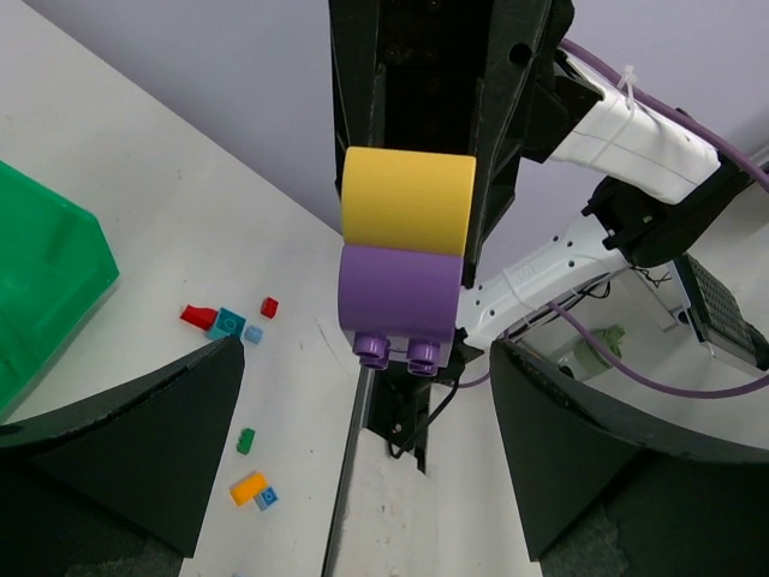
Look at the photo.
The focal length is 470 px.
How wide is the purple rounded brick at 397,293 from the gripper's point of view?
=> 30 millimeters
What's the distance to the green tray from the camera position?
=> 431 millimeters
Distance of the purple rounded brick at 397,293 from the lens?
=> 120 millimeters
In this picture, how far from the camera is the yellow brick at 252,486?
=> 436 millimeters
